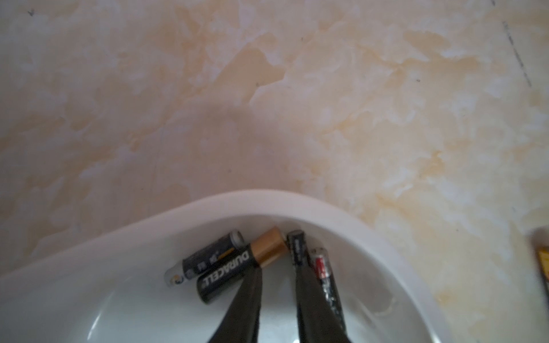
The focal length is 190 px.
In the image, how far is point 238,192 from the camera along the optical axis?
0.365 ft

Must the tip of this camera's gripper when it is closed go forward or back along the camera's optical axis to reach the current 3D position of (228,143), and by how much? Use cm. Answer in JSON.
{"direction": "forward", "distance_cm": 1.9}

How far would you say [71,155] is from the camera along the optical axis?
0.369 feet

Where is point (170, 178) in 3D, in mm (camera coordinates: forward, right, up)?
(112, -61, -5)

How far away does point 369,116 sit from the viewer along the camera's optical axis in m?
0.116

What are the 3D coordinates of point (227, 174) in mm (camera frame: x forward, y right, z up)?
(112, -29, -3)

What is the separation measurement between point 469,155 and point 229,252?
0.486 feet

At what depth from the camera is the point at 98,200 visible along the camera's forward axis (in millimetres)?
110

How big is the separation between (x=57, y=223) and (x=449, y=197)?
0.743ft

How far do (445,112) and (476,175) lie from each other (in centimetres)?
3.9

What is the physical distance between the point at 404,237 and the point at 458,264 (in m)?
0.034

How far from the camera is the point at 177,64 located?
4.62 inches

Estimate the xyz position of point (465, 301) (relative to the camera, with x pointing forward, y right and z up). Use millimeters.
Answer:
(108, 107, -70)

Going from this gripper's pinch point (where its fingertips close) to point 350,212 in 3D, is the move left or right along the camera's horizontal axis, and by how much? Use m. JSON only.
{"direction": "right", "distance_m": 0.043}

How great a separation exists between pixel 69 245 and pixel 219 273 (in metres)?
0.090

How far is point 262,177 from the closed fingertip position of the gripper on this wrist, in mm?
50

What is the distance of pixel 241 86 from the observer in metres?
0.117

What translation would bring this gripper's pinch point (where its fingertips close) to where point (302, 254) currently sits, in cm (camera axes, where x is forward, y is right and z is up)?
(0.3, 1.3, 1.0)

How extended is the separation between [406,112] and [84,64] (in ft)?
0.648

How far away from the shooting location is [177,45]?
118 millimetres

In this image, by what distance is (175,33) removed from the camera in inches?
4.68

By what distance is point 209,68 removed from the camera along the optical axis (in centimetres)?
11.7
